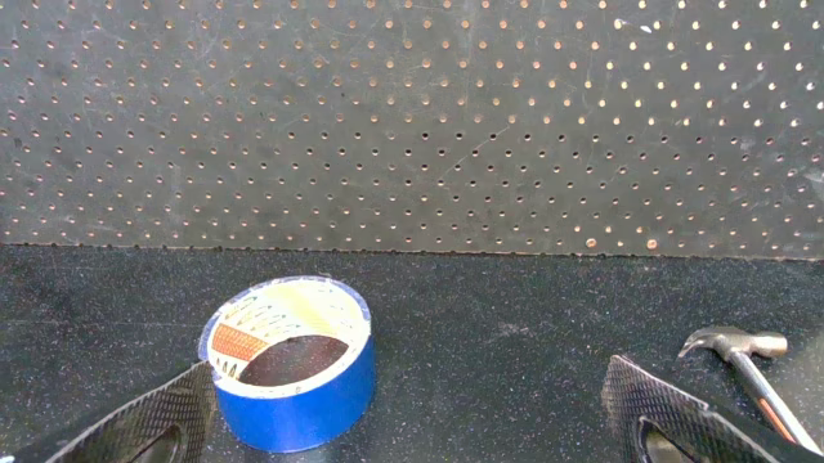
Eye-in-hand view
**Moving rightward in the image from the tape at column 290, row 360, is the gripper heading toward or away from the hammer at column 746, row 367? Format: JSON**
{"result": "toward"}

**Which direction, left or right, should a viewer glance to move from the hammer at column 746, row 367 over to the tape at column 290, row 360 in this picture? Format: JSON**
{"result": "left"}

